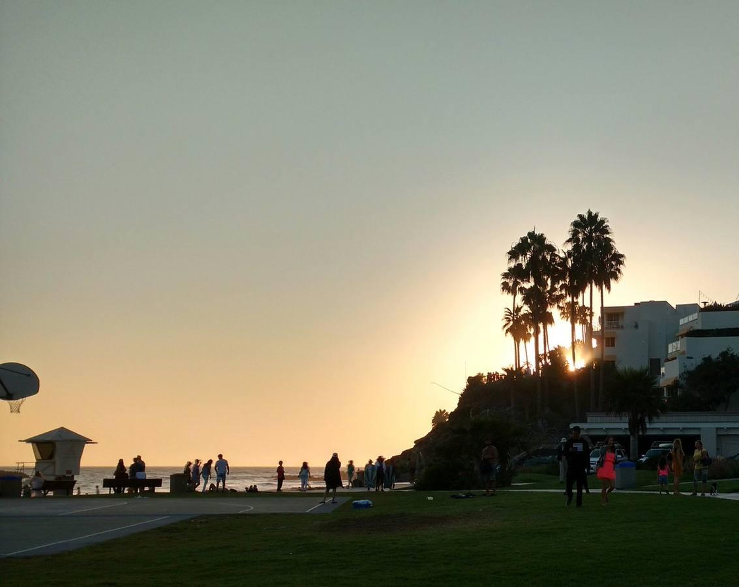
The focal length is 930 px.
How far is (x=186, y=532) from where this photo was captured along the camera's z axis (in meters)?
20.0

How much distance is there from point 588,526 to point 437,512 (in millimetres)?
6035

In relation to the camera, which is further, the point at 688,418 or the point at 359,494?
the point at 688,418

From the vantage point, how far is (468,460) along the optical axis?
43.1m

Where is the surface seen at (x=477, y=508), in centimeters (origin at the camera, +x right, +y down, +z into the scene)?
(276, 548, 2366)

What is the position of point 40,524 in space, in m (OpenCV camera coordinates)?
(-7.93, 5.57, 22.39)

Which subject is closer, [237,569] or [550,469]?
[237,569]

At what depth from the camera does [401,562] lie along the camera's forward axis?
46.2 feet

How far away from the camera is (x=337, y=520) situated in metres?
22.1

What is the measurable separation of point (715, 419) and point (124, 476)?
46886 millimetres

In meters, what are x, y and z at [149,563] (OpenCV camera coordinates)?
(-3.48, 4.25, 14.63)

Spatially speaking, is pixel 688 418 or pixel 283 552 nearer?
pixel 283 552

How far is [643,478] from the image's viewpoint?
4184 cm

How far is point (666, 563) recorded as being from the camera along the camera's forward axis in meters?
13.3

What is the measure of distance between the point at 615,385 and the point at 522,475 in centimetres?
1403

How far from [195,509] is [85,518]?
3.81 metres

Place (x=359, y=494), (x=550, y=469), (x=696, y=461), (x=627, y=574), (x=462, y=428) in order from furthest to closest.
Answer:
(x=550, y=469) → (x=462, y=428) → (x=359, y=494) → (x=696, y=461) → (x=627, y=574)

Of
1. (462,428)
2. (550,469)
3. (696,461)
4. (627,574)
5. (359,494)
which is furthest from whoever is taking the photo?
(550,469)

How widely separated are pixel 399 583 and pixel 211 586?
250cm

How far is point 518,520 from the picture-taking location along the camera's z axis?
1941cm

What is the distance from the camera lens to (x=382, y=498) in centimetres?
3250

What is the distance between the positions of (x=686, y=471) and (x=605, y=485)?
21.5 metres

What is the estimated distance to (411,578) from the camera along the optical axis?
12531mm
